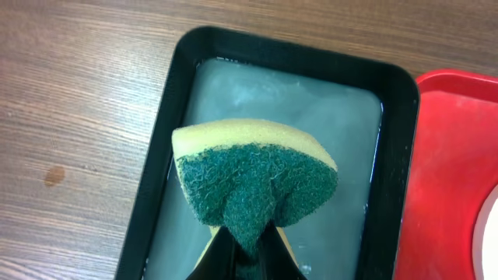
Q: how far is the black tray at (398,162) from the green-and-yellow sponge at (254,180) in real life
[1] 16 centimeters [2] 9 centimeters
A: [1] 16 centimeters
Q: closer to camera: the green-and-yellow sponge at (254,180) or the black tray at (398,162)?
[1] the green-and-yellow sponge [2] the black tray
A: [1] the green-and-yellow sponge
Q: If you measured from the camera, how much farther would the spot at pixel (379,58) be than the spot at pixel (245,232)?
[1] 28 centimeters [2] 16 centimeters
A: [2] 16 centimeters
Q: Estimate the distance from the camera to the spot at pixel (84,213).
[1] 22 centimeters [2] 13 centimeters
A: [1] 22 centimeters
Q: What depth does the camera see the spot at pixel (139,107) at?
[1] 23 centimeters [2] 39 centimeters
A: [1] 23 centimeters
